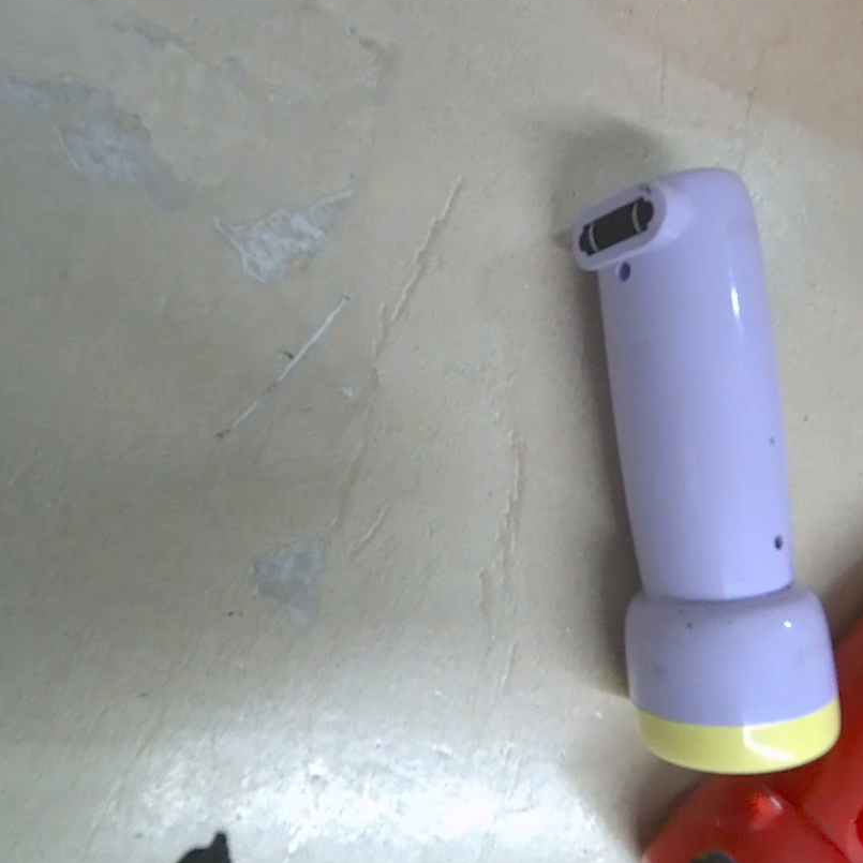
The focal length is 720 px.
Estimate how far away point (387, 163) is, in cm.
16.2
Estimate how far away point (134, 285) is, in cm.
14.7
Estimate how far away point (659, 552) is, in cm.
16.0
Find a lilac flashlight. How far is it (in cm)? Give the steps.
Position in the image: (728, 643)
Edge pixels: (667, 176), (744, 771)
Size in pixels = sqrt((744 - 667)^2 + (771 - 176)^2) = 600 px
True size ≈ 11.7 cm
Depth = focal length * true size / size in pixels = 720 * 11.7 / 600 = 14.0 cm
